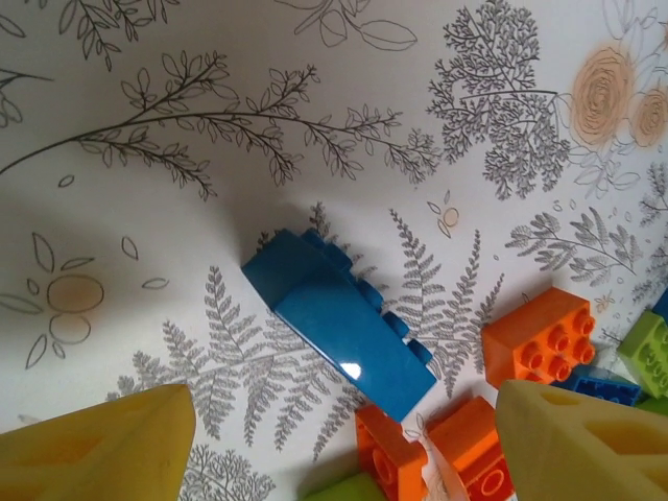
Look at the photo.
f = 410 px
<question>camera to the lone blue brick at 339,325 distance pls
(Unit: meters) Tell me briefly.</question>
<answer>The lone blue brick at 339,325 sits 0.108 meters from the camera.</answer>
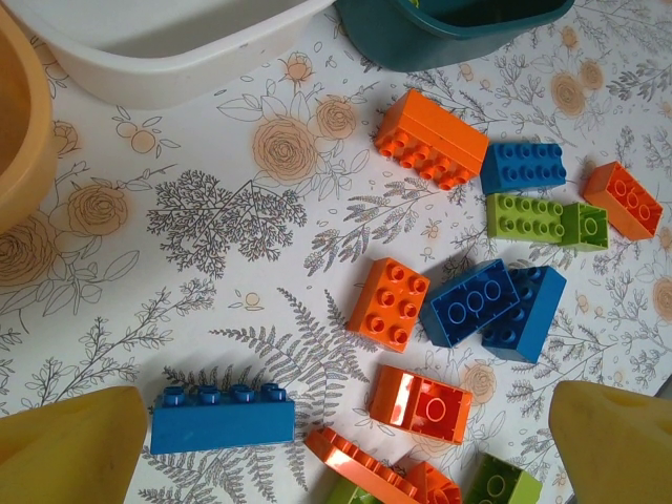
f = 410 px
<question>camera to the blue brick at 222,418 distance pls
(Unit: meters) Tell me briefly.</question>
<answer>The blue brick at 222,418 sits 0.184 meters from the camera.</answer>
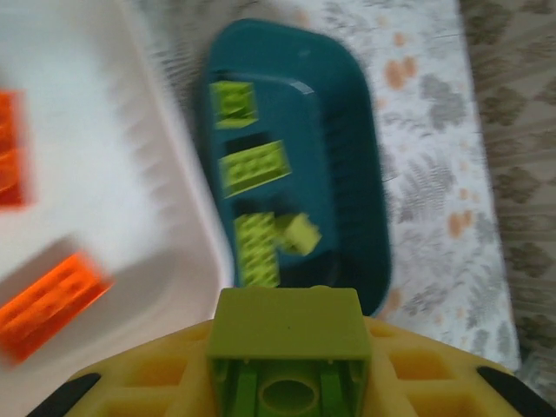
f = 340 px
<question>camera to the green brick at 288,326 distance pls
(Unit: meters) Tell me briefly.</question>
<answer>The green brick at 288,326 sits 0.072 meters from the camera.</answer>
